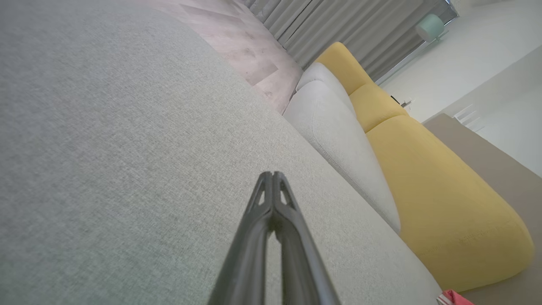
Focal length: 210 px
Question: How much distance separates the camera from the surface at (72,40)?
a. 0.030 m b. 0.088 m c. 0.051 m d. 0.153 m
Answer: d

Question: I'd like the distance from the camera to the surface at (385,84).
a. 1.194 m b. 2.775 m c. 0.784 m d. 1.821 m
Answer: b

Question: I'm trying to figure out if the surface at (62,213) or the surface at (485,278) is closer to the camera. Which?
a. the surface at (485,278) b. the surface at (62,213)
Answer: b

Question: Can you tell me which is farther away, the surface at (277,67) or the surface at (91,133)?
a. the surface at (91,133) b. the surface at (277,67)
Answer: b

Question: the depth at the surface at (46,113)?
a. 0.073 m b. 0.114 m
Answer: b

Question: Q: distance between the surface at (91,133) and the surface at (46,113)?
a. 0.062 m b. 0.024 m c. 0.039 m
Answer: b

